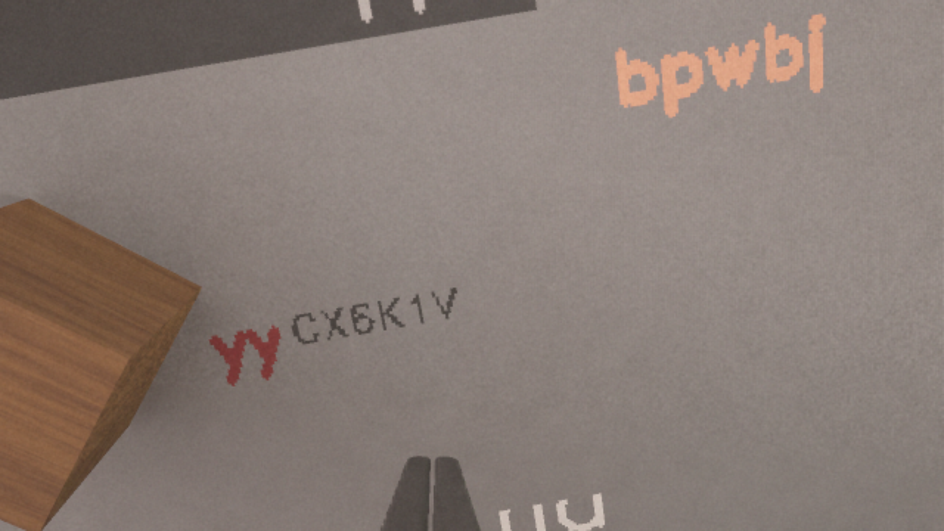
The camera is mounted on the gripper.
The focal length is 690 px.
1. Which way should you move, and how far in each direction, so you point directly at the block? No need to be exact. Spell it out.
Left by two inches, then up by one inch
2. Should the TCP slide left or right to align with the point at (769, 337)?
Right
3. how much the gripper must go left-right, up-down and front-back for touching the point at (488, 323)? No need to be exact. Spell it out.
Right by zero inches, then up by one inch, then forward by one inch
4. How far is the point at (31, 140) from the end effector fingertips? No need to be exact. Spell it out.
Four inches
